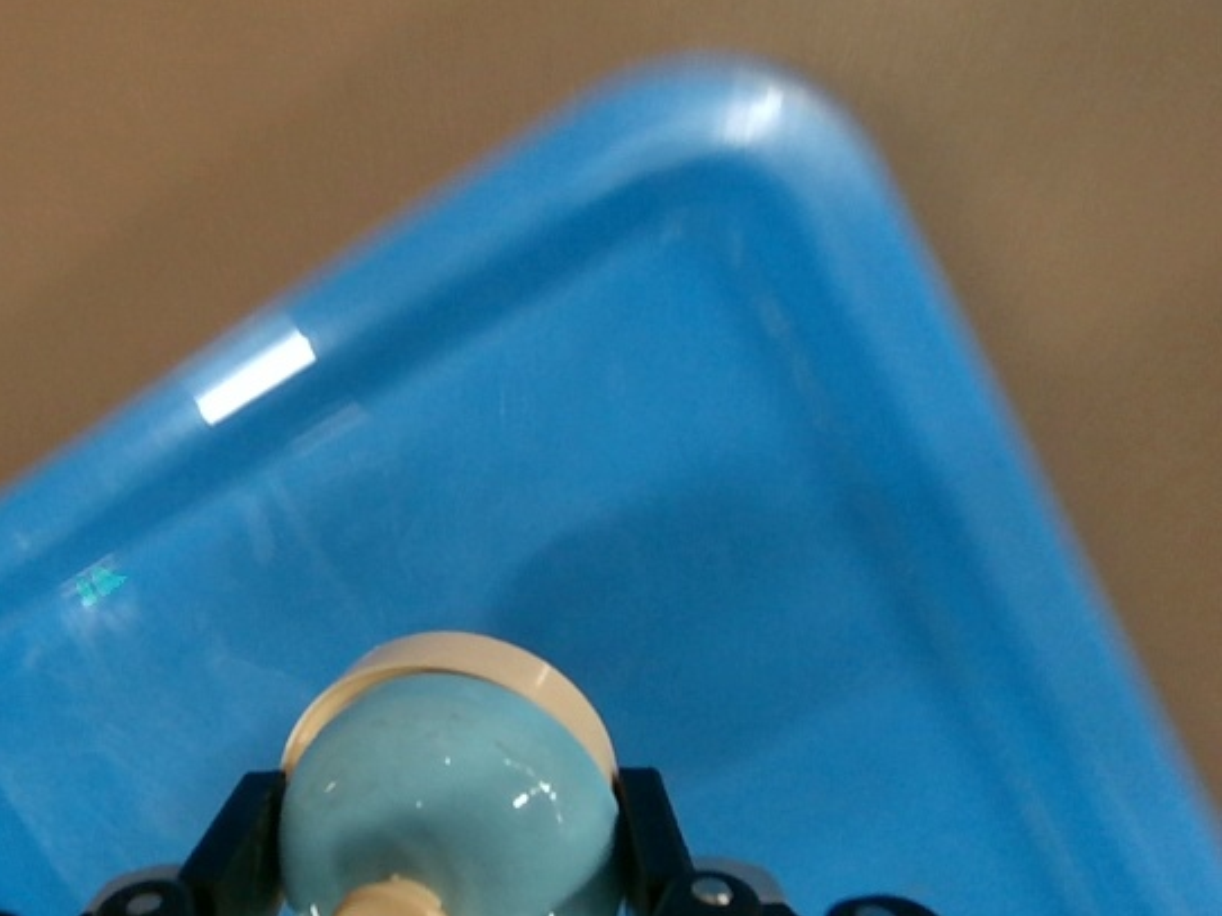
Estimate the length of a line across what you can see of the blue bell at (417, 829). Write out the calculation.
Physical span ≈ 5.2 cm
Edge pixels: (280, 829), (615, 829)
Span in the image = 615 - 280 = 335 px
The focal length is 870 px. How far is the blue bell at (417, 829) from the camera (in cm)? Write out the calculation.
Distance from the camera = focal length * physical span / span in the image = 870 * 5.2 / 335 = 13.5 cm
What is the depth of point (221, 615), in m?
0.22
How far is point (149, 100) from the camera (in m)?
0.20
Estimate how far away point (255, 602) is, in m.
0.22
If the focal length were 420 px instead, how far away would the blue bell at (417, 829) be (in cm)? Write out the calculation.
Distance from the camera = focal length * physical span / span in the image = 420 * 5.2 / 335 = 6.5 cm
